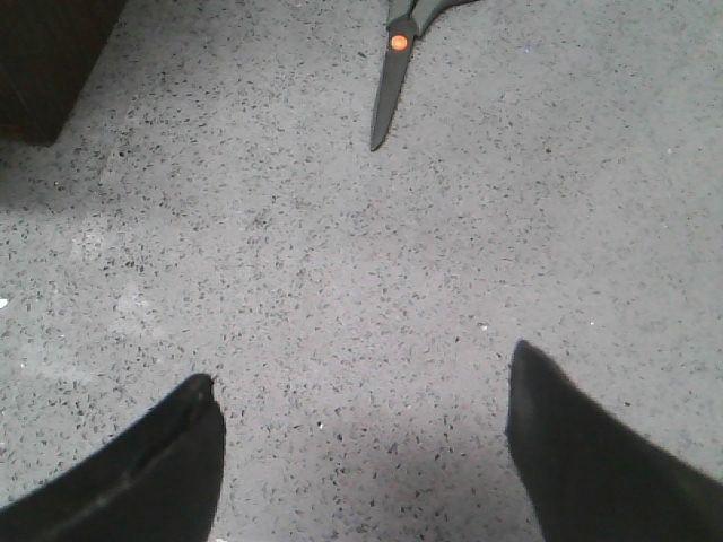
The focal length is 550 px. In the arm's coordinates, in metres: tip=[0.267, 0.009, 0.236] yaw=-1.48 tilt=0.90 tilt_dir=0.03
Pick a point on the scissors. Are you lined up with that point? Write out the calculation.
Scissors: at (410, 19)
Going straight down, the gripper lands at: (350, 497)
Gap right in the picture ≈ 0.038 m
Gap up in the picture ≈ 0.275 m
Picture right, in the arm's axes = (cos(yaw), sin(yaw)) = (cos(-1.48), sin(-1.48)) = (0.091, -0.996)
Picture up, in the arm's axes = (-sin(yaw), cos(yaw)) = (0.996, 0.091)
Move = gap right × picture right + gap up × picture up = 0.038 × (0.091, -0.996) + 0.275 × (0.996, 0.091) = (0.277, -0.013) m
Goal = tip + move = (0.267, 0.009) + (0.277, -0.013) = (0.544, -0.004) m
Length of the move = √(0.277² + (-0.013)²) = 0.277 m
Lined up (within 0.02 m)? 0.277 ≥ 0.02, so no
